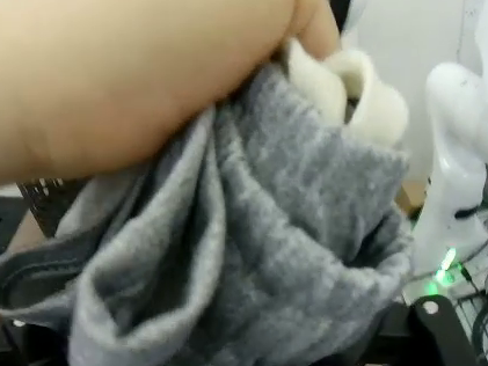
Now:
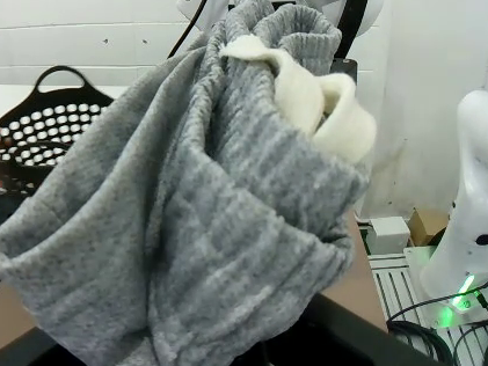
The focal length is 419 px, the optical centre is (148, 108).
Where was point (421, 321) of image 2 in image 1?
[406, 299]
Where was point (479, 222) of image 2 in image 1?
[456, 197]
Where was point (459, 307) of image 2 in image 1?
[444, 282]
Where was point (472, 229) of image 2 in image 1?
[450, 205]
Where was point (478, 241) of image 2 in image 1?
[456, 216]
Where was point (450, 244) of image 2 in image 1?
[429, 220]
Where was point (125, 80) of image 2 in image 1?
hidden
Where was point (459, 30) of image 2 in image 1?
out of view
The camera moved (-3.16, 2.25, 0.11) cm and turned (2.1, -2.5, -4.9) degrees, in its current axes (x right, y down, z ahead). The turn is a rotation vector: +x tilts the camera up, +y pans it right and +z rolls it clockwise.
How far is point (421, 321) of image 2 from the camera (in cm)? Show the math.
Same point in image 1: (406, 299)
Lens distortion: too large to triangulate
Estimated depth ≈ 58.5 cm
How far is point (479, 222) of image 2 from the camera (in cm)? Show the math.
Same point in image 1: (456, 197)
Lens distortion: too large to triangulate
Estimated depth ≈ 53.4 cm
